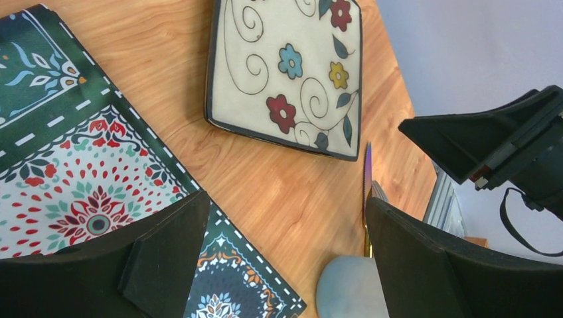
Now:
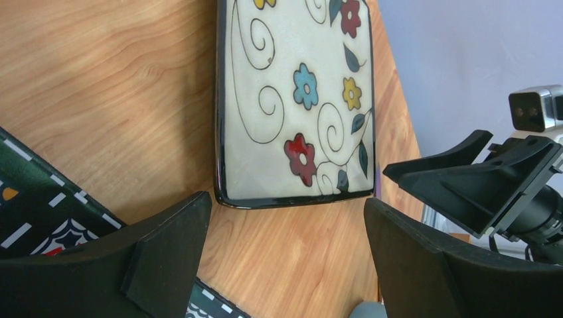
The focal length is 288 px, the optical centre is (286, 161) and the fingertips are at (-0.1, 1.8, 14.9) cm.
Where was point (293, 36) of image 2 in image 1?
[281, 22]
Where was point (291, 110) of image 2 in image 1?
[275, 76]
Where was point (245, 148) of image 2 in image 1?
[231, 92]
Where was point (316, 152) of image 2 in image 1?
[297, 112]
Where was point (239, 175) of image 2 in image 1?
[224, 107]
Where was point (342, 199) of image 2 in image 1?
[320, 154]
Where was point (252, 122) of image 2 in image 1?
[239, 77]
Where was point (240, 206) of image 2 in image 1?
[223, 126]
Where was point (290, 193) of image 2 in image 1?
[267, 132]
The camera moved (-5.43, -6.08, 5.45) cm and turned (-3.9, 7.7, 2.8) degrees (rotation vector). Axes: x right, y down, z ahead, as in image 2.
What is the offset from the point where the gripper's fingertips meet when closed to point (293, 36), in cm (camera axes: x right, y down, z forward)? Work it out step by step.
In image 1: (281, 22)
Lens distortion: small
With the camera's turn undone = (281, 22) rotated by (3.9, -7.7, -2.8) degrees = (233, -4)
Parallax in x = 233 - 293 = -60 px
Pixels from centre = 233 - 286 = -53 px
Depth = (focal length * move right - pixels from centre * move ahead) / parallax = (288 * (-5.43) - (-53) * 5.45) / (-60) = (-1563.84 - (-288.85)) / (-60) = -1274.99 / (-60) = 21.2 cm
Right of the camera ~ 0.5 cm
Down from the camera ~ -9.4 cm
Offset = (right, down, depth) - fingertips = (0.5, -9.4, 21.2) - (-0.1, 1.8, 14.9) = (0.6, -11.2, 6.3) cm
Between the fingers? no
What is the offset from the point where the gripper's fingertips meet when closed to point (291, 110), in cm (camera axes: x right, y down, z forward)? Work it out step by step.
In image 1: (275, 76)
Lens distortion: small
With the camera's turn undone = (275, 76) rotated by (3.9, -7.7, -2.8) degrees = (230, 54)
Parallax in x = 230 - 291 = -61 px
Pixels from centre = 230 - 286 = -56 px
Depth = (focal length * move right - pixels from centre * move ahead) / parallax = (288 * (-5.43) - (-56) * 5.45) / (-61) = (-1563.84 - (-305.2)) / (-61) = -1258.64 / (-61) = 20.6 cm
Right of the camera = (x - centre x) * depth / focal length = (291 - 286) * 20.6 / 288 = 0.4 cm
Down from the camera = (y - centre y) * depth / focal length = (110 - 161) * 20.6 / 288 = -3.6 cm
Offset = (right, down, depth) - fingertips = (0.4, -3.6, 20.6) - (-0.1, 1.8, 14.9) = (0.5, -5.4, 5.7) cm
Between the fingers? no
